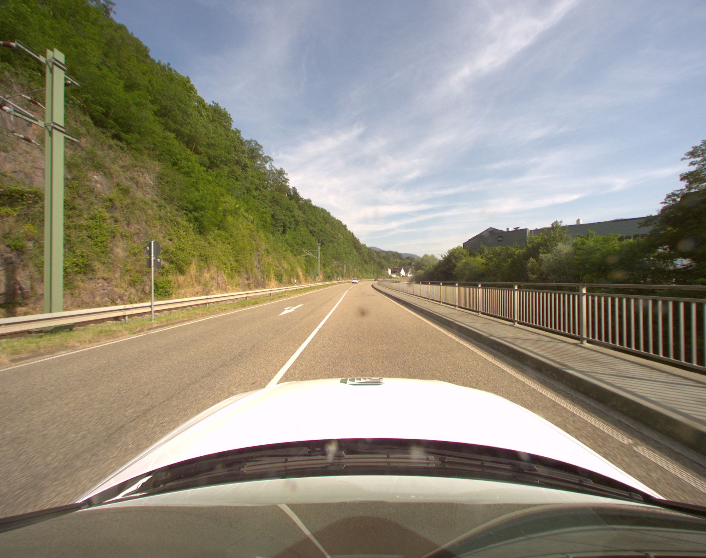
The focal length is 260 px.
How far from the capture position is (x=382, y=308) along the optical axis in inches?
546

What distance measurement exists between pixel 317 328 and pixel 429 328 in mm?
3403

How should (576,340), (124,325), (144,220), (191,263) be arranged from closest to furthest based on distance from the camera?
(576,340), (124,325), (144,220), (191,263)

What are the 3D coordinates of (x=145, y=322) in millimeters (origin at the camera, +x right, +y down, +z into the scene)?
(-6647, 1374, 8247)

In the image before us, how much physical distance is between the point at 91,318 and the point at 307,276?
6621 cm

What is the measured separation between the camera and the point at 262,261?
42.7 metres

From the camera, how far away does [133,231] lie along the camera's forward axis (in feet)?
60.9

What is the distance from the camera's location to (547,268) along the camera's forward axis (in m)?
35.7

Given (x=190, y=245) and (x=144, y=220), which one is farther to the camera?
(x=190, y=245)

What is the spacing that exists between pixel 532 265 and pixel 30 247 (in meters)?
47.1

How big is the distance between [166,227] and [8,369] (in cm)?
2062

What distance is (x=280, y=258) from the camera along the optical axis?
54438mm

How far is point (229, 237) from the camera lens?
1292 inches

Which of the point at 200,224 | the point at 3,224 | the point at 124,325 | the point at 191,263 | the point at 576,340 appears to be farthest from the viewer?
the point at 200,224

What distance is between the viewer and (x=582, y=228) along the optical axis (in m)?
65.4

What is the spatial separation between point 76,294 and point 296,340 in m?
14.7

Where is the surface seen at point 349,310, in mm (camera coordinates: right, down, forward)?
(-393, 1594, 12804)

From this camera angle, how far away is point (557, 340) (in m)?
5.55

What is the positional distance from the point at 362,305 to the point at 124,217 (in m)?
17.5

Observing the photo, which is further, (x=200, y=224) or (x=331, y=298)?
(x=200, y=224)

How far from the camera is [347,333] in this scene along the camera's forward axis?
730 centimetres

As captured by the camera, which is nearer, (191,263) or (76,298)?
(76,298)

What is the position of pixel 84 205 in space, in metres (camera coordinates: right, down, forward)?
(-15.62, -4.06, 15.11)
